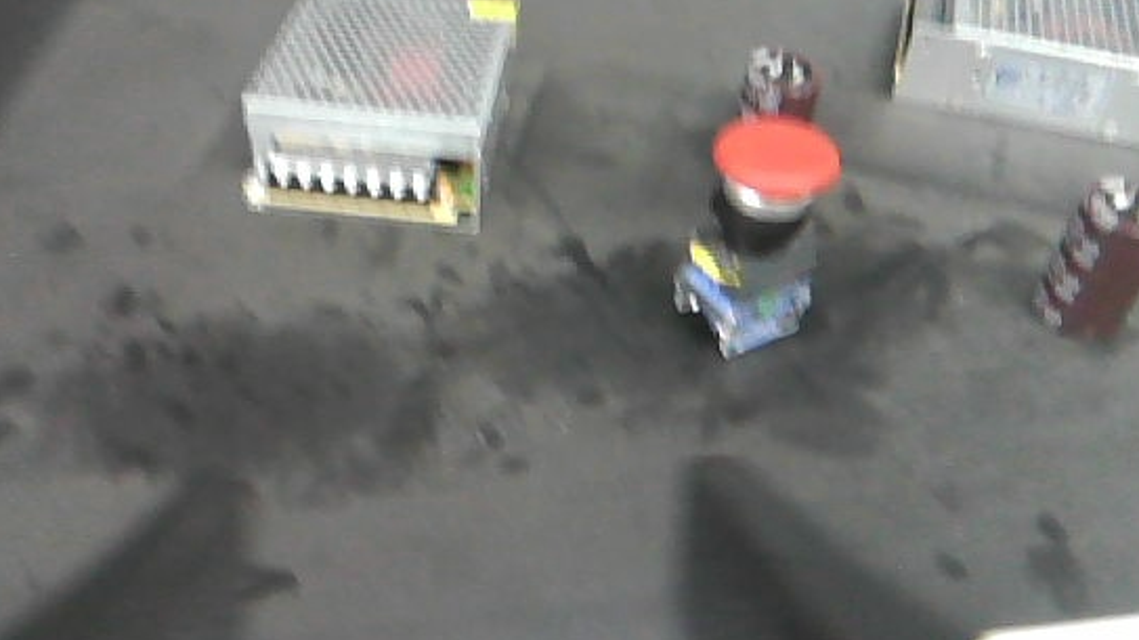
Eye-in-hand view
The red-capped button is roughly 0.039 m across.
